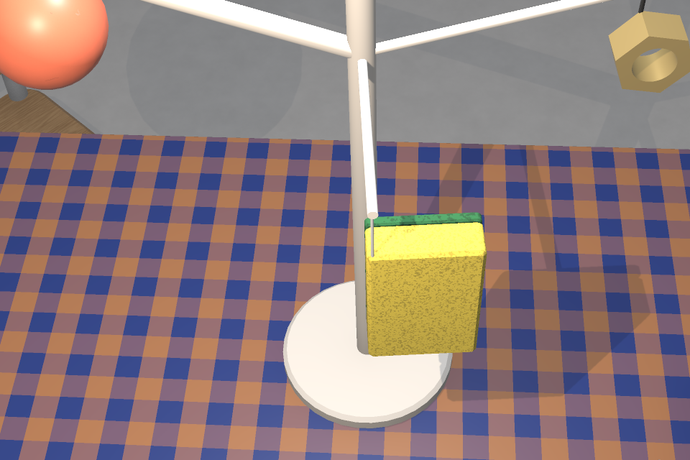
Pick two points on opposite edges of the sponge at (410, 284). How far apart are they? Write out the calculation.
Physical span ~ 6.1 cm
Endpoints: (366, 287), (483, 281)
Span in pixels = sqrt((483 - 366)**2 + (287 - 281)**2) = 117 px
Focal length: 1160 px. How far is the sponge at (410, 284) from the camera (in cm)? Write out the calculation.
Distance = focal length * physical span / span in pixels = 1160 * 6.1 / 117 = 60.5 cm
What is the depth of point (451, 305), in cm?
62.3
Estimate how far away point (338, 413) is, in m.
0.83
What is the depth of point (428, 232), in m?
0.60
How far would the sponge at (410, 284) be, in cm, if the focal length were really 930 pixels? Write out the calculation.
Distance = focal length * physical span / span in pixels = 930 * 6.1 / 117 = 48.5 cm
